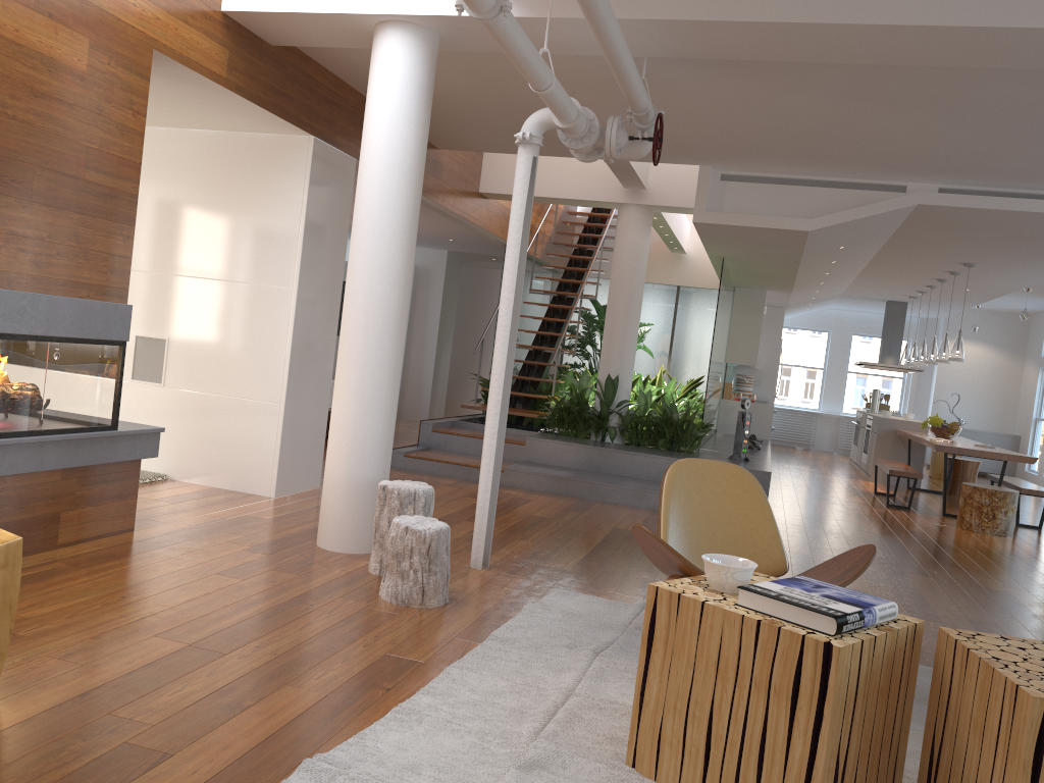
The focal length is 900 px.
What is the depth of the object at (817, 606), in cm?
233.7
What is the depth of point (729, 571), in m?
2.437
